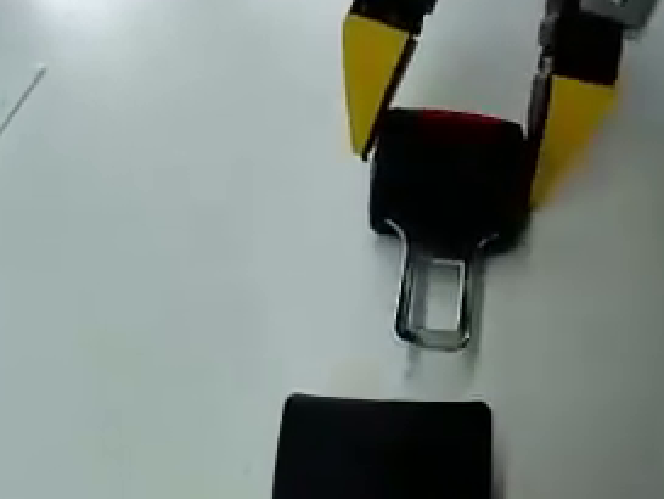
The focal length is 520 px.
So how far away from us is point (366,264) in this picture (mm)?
~170 mm
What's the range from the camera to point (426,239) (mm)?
~157 mm
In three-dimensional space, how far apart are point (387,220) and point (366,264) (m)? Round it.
~0.02 m
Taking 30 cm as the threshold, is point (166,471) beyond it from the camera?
no
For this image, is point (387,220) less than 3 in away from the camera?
no
